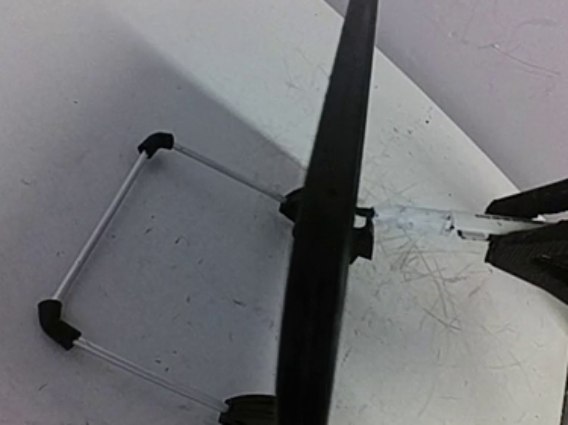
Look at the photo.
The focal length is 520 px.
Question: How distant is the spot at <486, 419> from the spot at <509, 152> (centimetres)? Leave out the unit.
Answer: 43.3

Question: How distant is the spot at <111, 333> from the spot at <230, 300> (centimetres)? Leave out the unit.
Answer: 7.8

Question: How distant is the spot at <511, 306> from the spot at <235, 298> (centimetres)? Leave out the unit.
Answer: 29.9

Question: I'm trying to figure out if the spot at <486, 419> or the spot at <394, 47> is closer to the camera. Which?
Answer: spot at <486, 419>

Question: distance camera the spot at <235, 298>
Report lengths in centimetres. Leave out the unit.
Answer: 30.1

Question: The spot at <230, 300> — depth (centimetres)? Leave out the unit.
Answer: 29.9

